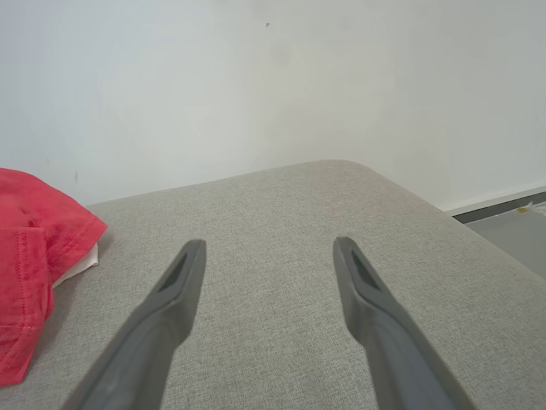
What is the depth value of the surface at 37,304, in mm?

~225 millimeters

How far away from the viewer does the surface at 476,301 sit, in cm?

~23.2 centimeters

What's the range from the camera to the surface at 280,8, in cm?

~58.0 centimeters

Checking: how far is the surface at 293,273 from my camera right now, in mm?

~277 millimeters

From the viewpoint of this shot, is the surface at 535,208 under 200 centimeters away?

yes

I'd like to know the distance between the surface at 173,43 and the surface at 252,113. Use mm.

~172 millimeters

